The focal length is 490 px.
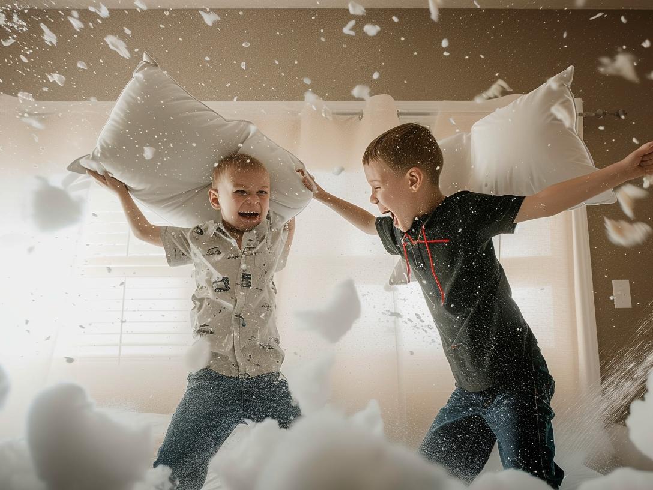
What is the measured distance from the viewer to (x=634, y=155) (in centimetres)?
73

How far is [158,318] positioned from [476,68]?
4.48 feet

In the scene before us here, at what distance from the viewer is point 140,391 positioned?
139 cm

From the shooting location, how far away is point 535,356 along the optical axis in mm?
796

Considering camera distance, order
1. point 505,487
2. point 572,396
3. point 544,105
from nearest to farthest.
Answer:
1. point 505,487
2. point 544,105
3. point 572,396

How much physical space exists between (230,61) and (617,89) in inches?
53.3

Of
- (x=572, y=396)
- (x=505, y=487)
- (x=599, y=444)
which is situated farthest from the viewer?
(x=572, y=396)

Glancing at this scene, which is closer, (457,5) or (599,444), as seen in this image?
(599,444)

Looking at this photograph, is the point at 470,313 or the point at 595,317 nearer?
the point at 470,313

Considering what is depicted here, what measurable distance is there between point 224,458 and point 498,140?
805mm

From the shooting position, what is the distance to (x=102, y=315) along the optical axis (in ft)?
4.83

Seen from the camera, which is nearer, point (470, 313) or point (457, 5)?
point (470, 313)

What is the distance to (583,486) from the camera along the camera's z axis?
0.62 meters

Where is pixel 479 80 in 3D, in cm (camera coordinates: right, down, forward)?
(55, -59, 173)

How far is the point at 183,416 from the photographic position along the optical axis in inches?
33.8

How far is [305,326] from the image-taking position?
1.36 meters

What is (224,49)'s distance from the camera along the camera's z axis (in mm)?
1713

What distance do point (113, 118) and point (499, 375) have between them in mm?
878

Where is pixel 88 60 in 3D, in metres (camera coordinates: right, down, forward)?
(-0.78, -0.61, 1.66)

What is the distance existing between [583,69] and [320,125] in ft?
3.11

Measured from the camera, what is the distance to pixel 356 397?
1.40 meters

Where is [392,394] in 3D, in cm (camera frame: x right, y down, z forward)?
(19, 43, 141)

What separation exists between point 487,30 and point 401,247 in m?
1.16
